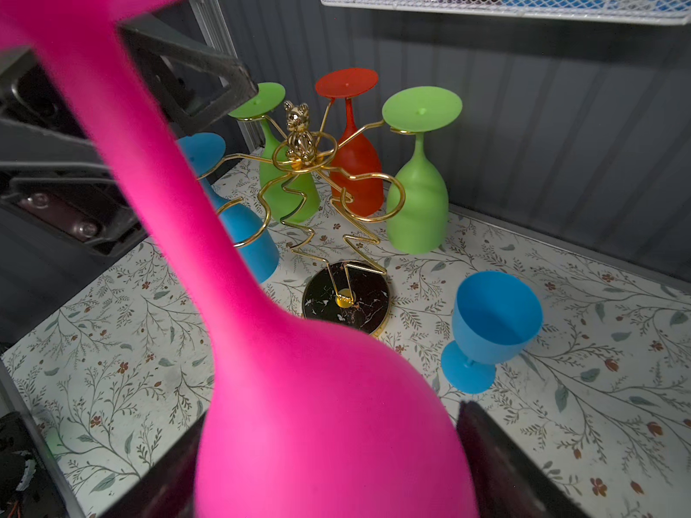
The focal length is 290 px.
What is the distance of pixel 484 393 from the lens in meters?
0.41

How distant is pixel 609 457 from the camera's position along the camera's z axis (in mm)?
349

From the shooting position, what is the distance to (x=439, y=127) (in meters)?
0.26

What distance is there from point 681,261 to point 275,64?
85.8 centimetres

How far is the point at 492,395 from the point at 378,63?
0.55 m

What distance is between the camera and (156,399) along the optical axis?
46.7 centimetres

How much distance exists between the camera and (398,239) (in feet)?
1.24

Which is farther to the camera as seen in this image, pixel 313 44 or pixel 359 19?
pixel 313 44

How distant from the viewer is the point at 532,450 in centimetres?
36.4

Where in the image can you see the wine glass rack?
(354, 308)

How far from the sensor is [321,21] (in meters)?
0.54

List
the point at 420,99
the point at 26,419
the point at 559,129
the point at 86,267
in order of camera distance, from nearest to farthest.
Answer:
1. the point at 420,99
2. the point at 559,129
3. the point at 26,419
4. the point at 86,267

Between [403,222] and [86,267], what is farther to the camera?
[86,267]

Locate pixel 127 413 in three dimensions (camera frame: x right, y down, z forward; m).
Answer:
(-0.339, 0.226, 0.459)

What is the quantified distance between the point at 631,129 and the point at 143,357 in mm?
820

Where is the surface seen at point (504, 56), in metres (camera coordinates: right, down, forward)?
(0.233, -0.277, 0.416)

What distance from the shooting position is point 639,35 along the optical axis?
1.079 ft

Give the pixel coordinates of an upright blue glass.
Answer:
(495, 323)

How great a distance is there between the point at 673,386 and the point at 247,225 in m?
0.59
